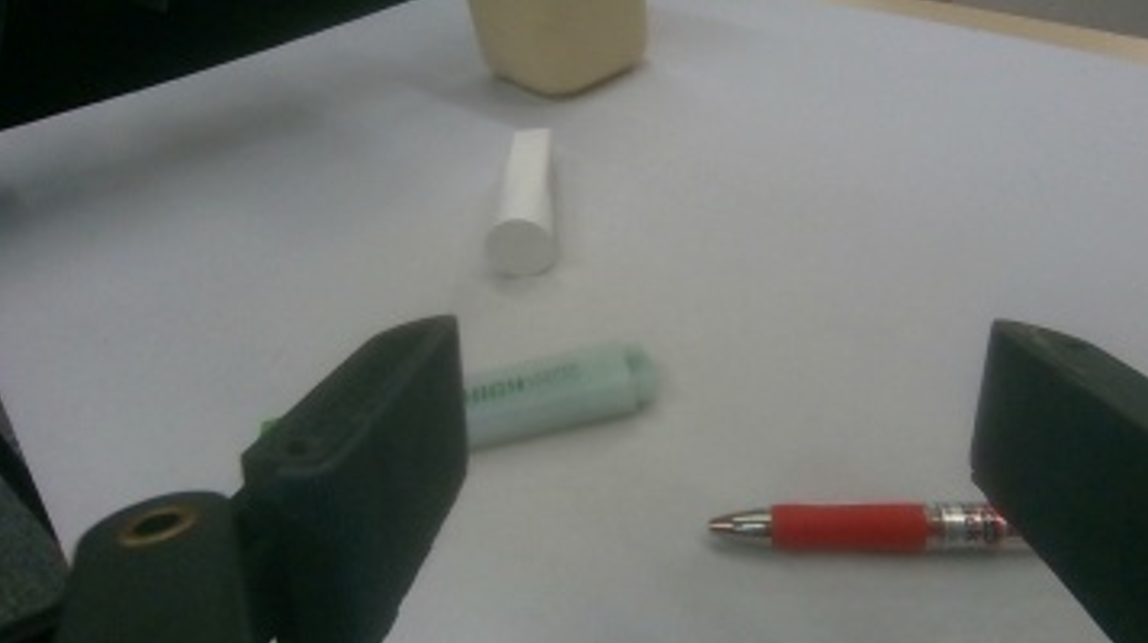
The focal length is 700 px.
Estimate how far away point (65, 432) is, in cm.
23.4
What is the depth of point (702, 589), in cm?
17.7
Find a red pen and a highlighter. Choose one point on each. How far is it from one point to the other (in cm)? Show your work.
Red pen: pixel (914, 525), depth: about 17.6 cm
Highlighter: pixel (593, 384), depth: about 21.4 cm
Gap across the image: about 9.0 cm
Depth gap = 21.4 - 17.6 = 3.8 cm
Straight-line distance = sqrt(gap across the image^2 + depth gap^2) = sqrt(9.0^2 + 3.8^2) = 9.8 cm
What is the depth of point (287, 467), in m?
0.06
